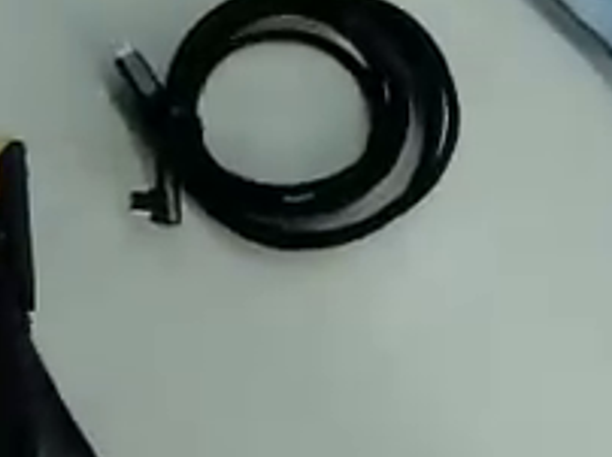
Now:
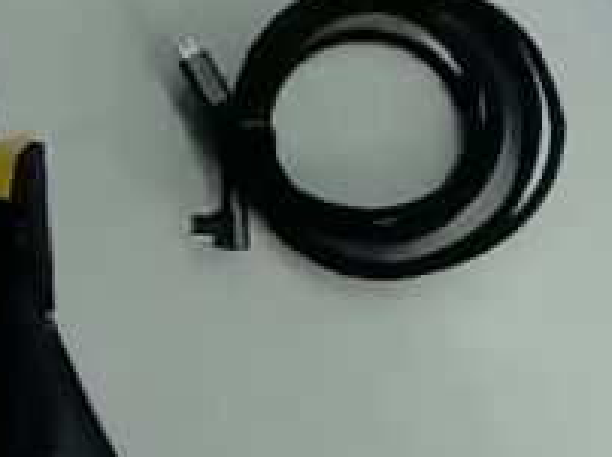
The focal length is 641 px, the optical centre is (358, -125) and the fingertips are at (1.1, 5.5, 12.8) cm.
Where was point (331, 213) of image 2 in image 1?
[254, 190]
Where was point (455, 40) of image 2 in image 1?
[362, 38]
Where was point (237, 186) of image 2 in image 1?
[170, 168]
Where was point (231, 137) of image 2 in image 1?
[162, 125]
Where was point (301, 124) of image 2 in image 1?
[225, 113]
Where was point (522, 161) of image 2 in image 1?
[426, 143]
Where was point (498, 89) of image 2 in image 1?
[402, 79]
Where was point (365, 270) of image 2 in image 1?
[286, 241]
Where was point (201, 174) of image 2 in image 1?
[138, 160]
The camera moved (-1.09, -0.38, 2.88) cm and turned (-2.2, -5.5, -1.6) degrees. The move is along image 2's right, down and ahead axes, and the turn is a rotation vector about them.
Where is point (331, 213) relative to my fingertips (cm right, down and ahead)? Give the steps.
Same point in image 1: (254, 190)
Lens distortion: large, but it has little effect on this depth
With the camera's turn undone = (254, 190) rotated by (2.2, 5.5, 1.6) degrees = (310, 155)
Shift in y = 155 − 213 = -58 px
Pixels from centre = 155 − (-125) = 280 px
Depth = (focal length × move down − pixels from centre × move ahead) ÷ shift = (641 × (-0.38) − 280 × 2.88) ÷ (-58) = (-243.58 − 806.4) ÷ (-58) = -1049.98 ÷ (-58) = 18.1 cm
Right of the camera ≈ -0.9 cm
Down from the camera ≈ 10.6 cm
From the fingertips = (right, down, depth) − fingertips = (-0.9, 10.6, 18.1) − (1.1, 5.5, 12.8) = (-2.0, 5.1, 5.3) cm
Would closing now pinch that exact spot? no
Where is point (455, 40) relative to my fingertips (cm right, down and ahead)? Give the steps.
Same point in image 1: (362, 38)
Lens distortion: too large to triangulate
Estimated depth ≈ 22.1 cm
Right of the camera ≈ 3.5 cm
Down from the camera ≈ 5.9 cm
From the fingertips = (right, down, depth) − fingertips = (3.5, 5.9, 22.1) − (1.1, 5.5, 12.8) = (2.4, 0.4, 9.3) cm
Would closing now pinch that exact spot? no
